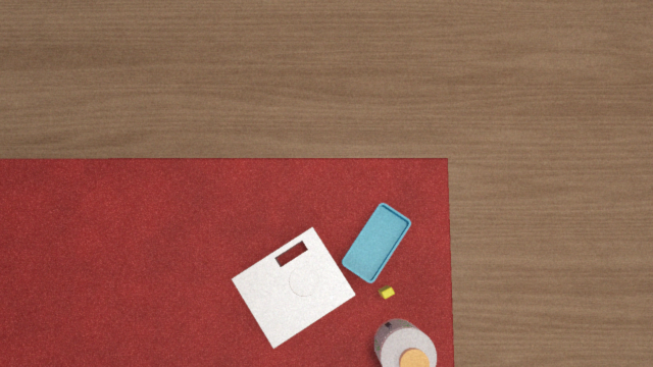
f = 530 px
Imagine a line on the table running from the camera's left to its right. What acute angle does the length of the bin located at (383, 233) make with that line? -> roughly 56 deg
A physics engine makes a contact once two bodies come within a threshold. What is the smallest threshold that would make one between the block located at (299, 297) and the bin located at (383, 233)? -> roughly 0.7 cm
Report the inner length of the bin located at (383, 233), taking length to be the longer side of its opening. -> roughly 9.1 cm
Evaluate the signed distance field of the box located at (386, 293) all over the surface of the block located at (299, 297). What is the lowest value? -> roughly 3.0 cm
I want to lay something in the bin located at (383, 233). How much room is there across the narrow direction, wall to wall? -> roughly 4.3 cm
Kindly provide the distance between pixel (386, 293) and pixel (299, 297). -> roughly 10.7 cm
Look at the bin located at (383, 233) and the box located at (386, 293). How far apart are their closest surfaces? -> roughly 1.3 cm
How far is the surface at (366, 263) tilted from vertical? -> roughly 90 deg
